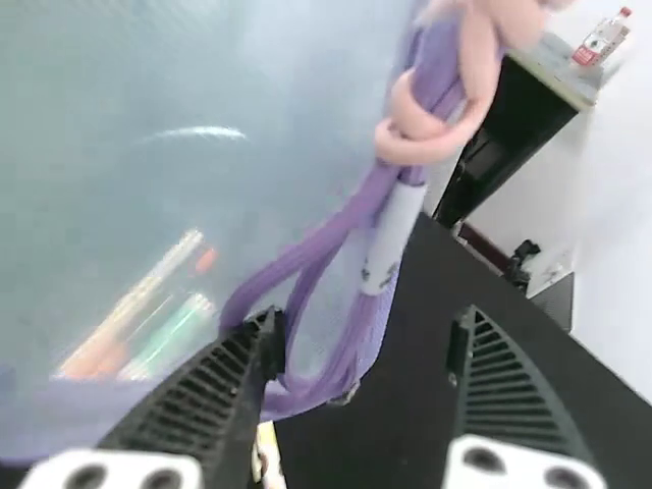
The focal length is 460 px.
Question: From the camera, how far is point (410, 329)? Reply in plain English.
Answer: It's 0.39 metres away.

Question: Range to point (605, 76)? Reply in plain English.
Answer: I'd estimate 1.43 metres.

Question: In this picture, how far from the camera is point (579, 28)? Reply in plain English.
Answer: Maybe 1.53 metres.

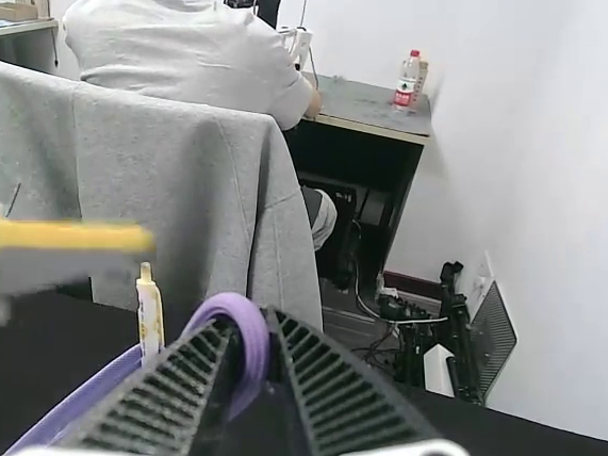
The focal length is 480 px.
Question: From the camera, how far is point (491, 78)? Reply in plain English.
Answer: It's 1.57 metres away.

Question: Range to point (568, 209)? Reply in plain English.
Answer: I'd estimate 1.15 metres.

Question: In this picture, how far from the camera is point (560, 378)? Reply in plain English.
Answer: Maybe 1.00 metres.

